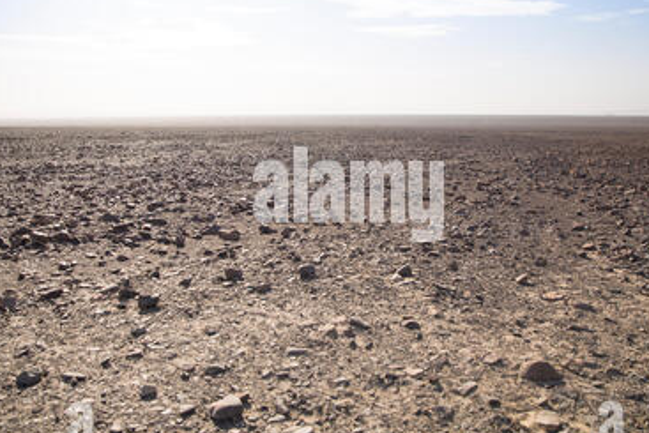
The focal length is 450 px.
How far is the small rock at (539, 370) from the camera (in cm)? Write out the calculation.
Opposite edges: (522, 367), (562, 379)
Actual span ≈ 35.7 cm
Span in pixels = √((562 - 522)² + (379 - 367)²) = 42 px
Distance = focal length × actual span / span in pixels = 450 × 35.7 / 42 = 382.5 cm
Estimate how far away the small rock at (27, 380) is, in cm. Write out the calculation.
Opposite edges: (15, 380), (41, 380)
Actual span ≈ 21.3 cm
Span in pixels = 41 - 15 = 26 px
Distance = focal length × actual span / span in pixels = 450 × 21.3 / 26 = 368.7 cm
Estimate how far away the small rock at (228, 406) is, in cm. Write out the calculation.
Opposite edges: (209, 408), (243, 408)
Actual span ≈ 24.9 cm
Span in pixels = 243 - 209 = 34 px
Distance = focal length × actual span / span in pixels = 450 × 24.9 / 34 = 329.6 cm
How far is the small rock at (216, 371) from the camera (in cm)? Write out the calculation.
Opposite edges: (203, 369), (229, 369)
Actual span ≈ 22.3 cm
Span in pixels = 229 - 203 = 26 px
Distance = focal length × actual span / span in pixels = 450 × 22.3 / 26 = 386.0 cm
